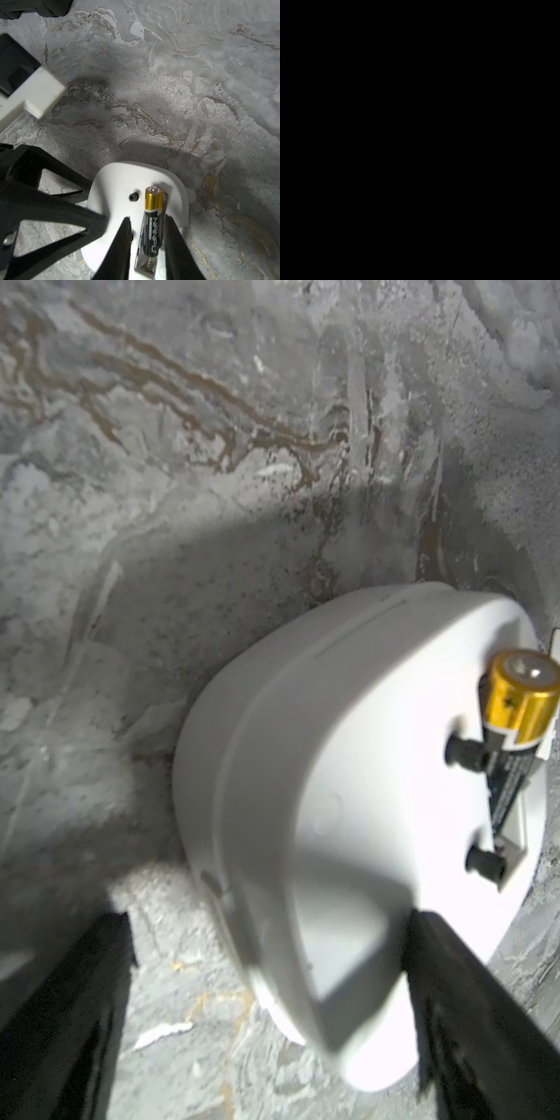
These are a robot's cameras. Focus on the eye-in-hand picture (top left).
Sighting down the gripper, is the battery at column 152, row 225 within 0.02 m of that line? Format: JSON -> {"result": true}
